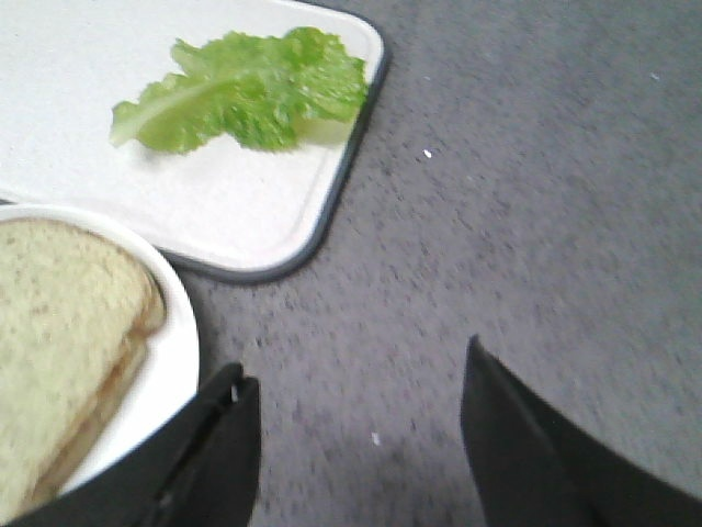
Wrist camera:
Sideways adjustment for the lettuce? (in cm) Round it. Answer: 7 centimeters left
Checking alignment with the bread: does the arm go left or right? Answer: left
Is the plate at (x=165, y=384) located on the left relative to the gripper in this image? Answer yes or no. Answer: yes
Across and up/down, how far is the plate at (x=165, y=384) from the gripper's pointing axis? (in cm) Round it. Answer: 9 centimeters left / 7 centimeters down
